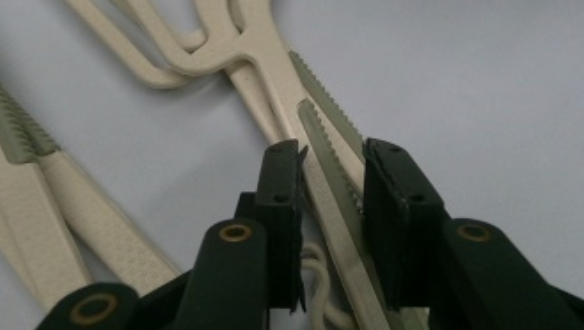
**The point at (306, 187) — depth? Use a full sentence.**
The point at (306, 187) has a depth from the camera of 3.8 inches.

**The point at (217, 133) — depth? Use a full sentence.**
The point at (217, 133) has a depth from the camera of 4.0 inches.

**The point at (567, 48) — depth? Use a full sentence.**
The point at (567, 48) has a depth from the camera of 5.8 inches.

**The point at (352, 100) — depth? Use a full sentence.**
The point at (352, 100) has a depth from the camera of 4.5 inches.

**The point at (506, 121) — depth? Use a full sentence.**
The point at (506, 121) has a depth from the camera of 5.3 inches.

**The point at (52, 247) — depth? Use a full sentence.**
The point at (52, 247) has a depth from the camera of 3.3 inches.

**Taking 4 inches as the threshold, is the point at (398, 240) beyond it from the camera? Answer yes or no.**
no

